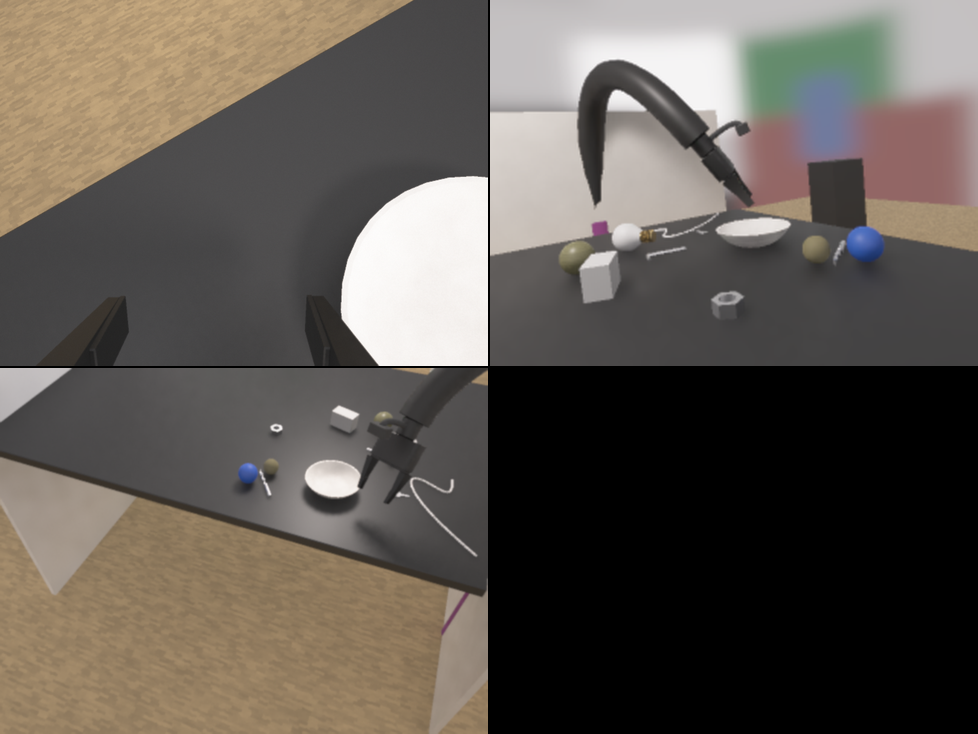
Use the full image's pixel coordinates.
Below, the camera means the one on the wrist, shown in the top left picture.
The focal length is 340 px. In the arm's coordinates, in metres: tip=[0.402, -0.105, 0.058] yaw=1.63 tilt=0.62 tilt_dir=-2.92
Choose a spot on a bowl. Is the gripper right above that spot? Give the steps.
Bowl: at (423, 277)
Where the gripper would land if lowered vertically: (236, 312)
Error right in the picture ≈ 0.110 m
Error up in the picture ≈ 0.020 m
Picture right, in the arm's axes = (cos(yaw), sin(yaw)) = (cos(1.63), sin(1.63)) = (-0.059, 0.998)
Picture up, in the arm's axes = (-sin(yaw), cos(yaw)) = (-0.998, -0.059)
Move = error right × picture right + error up × picture up = 0.110 × (-0.059, 0.998) + 0.020 × (-0.998, -0.059) = (-0.026, 0.109) m
Target = tip + move = (0.402, -0.105) + (-0.026, 0.109) = (0.376, 0.004) m
Length of the move = √((-0.026)² + 0.109²) = 0.112 m
Lined up (within 0.02 m)? 0.112 ≥ 0.02, so no
